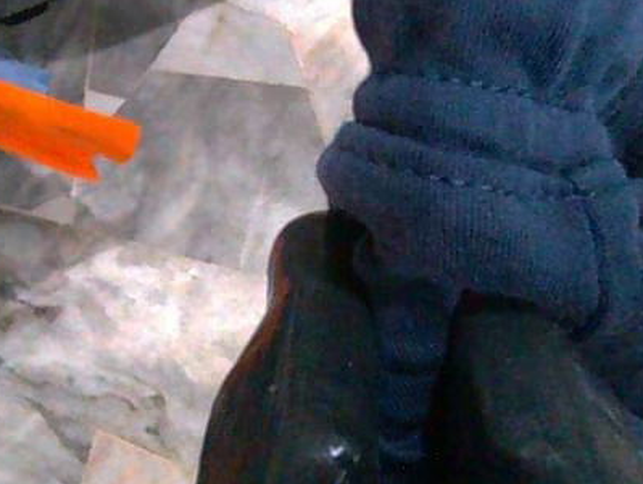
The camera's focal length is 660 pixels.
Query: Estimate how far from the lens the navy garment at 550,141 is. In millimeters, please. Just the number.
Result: 73
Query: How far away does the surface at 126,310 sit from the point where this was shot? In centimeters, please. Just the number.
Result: 102.4
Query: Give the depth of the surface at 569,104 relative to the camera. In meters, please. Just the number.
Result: 0.078
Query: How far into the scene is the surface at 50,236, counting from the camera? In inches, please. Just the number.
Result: 43.7
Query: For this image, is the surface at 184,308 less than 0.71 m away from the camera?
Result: No
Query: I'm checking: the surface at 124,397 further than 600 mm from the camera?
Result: Yes
